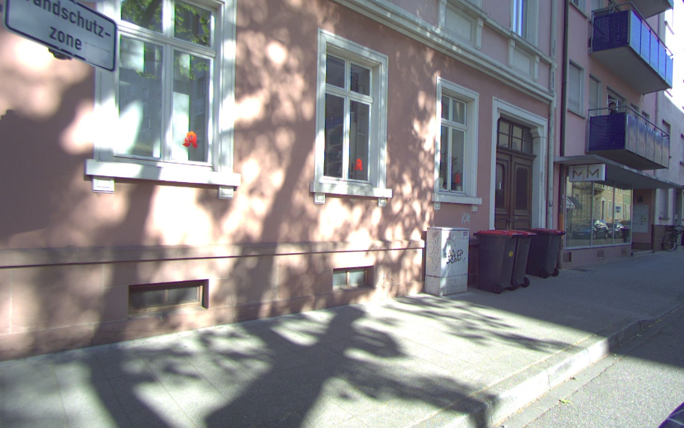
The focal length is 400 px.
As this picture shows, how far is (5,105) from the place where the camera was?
342cm

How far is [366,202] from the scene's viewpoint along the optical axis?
5959mm

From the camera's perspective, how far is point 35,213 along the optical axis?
11.7ft

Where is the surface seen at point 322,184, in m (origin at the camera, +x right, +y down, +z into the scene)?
(-0.25, -0.38, 5.41)

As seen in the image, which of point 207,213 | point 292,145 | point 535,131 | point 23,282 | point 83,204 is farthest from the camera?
point 535,131

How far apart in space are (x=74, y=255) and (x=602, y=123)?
41.2 ft

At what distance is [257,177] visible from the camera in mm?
4863

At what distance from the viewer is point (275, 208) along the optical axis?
5.05 meters

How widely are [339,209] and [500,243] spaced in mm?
3154

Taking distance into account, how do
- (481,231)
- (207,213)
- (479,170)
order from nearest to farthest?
1. (207,213)
2. (481,231)
3. (479,170)

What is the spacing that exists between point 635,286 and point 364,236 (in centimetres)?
641

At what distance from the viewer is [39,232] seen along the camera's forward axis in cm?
357

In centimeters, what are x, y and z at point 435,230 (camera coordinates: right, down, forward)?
(155, 27, 665)

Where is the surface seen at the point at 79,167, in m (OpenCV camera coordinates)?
(-2.38, -0.41, 3.76)

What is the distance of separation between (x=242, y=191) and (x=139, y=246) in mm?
1252

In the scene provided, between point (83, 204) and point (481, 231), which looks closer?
point (83, 204)

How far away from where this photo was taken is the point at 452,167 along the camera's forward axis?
7998mm

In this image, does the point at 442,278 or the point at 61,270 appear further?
the point at 442,278

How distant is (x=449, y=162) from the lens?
7.49m

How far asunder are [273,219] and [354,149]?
2.28 metres

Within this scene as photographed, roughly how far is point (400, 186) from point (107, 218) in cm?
407

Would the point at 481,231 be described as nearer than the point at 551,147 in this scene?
Yes

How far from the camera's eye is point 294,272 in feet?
16.8
